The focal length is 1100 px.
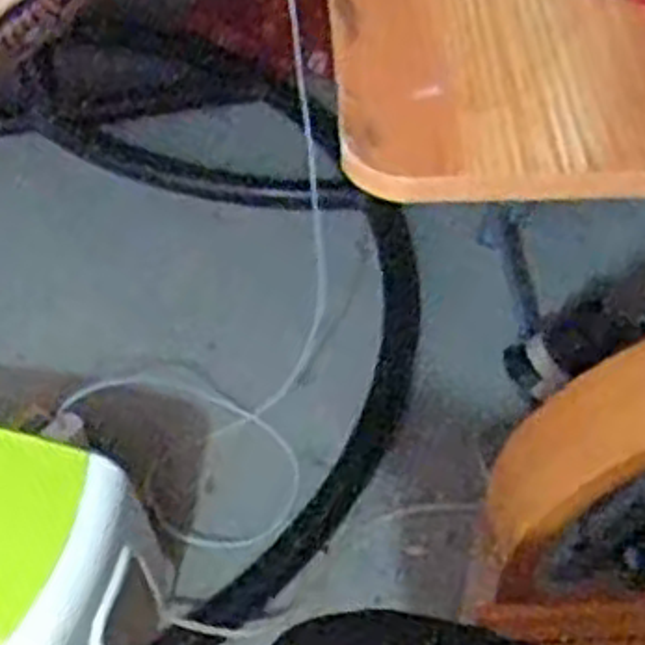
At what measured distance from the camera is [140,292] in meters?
1.329

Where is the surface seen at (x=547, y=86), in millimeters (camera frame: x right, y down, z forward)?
(112, -117, 546)

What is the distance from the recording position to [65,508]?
3.054 feet

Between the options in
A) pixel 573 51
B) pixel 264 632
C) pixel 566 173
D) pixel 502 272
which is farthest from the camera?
pixel 502 272

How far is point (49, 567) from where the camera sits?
2.962 ft

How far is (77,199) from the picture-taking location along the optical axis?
138.1cm

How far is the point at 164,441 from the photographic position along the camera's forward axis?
4.011 feet

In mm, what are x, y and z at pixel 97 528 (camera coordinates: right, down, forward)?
(-193, 176, 938)

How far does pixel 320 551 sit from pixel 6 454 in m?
0.328

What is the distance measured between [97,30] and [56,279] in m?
0.466

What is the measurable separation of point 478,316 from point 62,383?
50.8 centimetres

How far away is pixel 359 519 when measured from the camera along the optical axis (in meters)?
1.120

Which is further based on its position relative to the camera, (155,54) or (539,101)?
(155,54)

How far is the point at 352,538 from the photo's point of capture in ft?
3.658

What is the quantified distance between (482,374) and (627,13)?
78.7 centimetres

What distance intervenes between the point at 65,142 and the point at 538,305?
657 mm

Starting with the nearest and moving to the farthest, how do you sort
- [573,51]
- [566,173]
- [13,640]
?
[566,173], [573,51], [13,640]

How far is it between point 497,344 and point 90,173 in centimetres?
57.0

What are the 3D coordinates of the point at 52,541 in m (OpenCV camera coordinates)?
(-0.225, 0.183, 0.915)

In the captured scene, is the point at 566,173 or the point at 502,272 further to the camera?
the point at 502,272

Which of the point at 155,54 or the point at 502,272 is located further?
the point at 155,54

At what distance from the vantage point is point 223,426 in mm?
1227

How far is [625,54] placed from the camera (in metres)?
0.566
